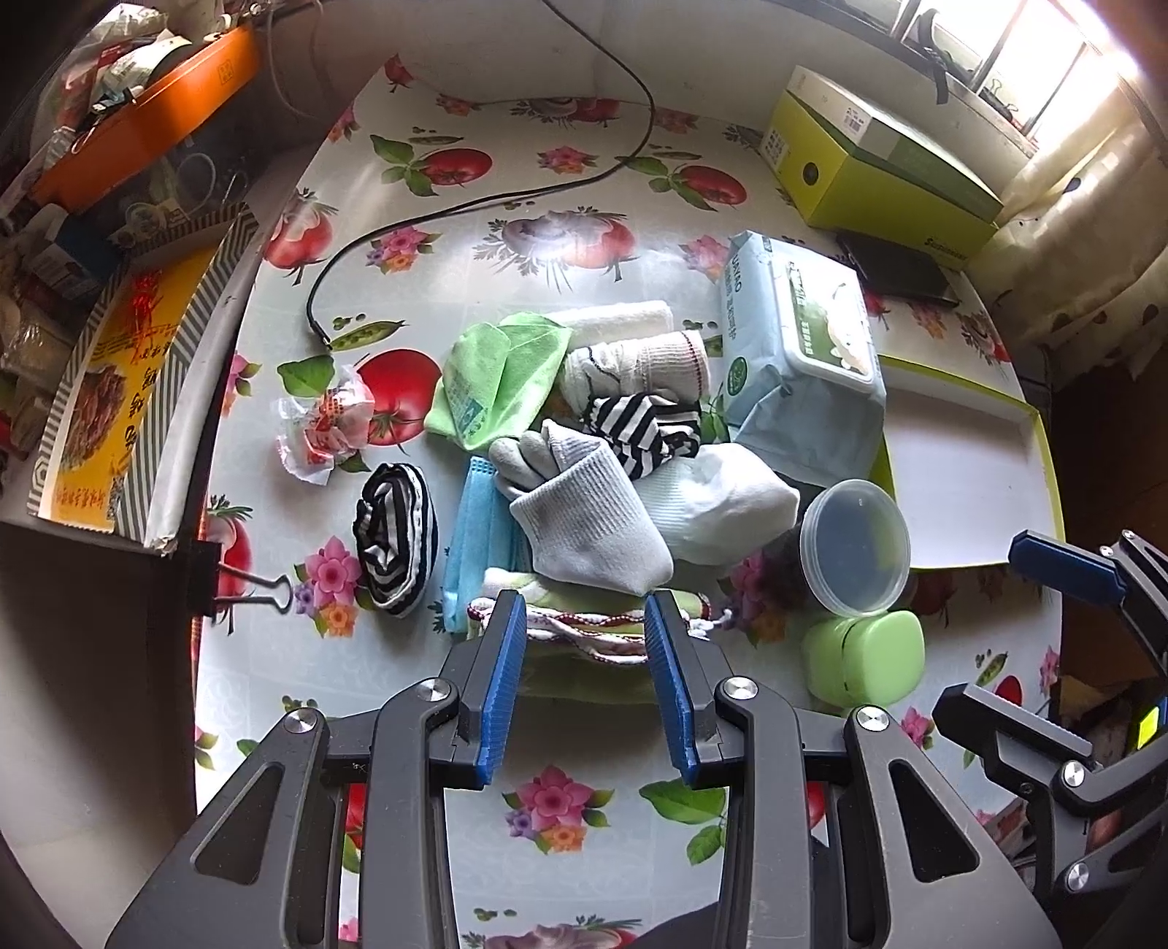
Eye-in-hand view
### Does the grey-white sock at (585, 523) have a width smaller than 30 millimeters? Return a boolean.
False

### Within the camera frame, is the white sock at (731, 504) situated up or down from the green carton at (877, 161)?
down

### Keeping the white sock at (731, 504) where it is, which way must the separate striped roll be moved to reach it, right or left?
right

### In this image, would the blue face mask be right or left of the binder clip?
right

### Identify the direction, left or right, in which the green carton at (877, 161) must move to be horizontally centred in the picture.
left

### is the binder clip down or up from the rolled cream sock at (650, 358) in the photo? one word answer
down

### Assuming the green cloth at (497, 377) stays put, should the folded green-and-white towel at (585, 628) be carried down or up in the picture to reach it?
up

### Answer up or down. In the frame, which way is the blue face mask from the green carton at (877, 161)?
down

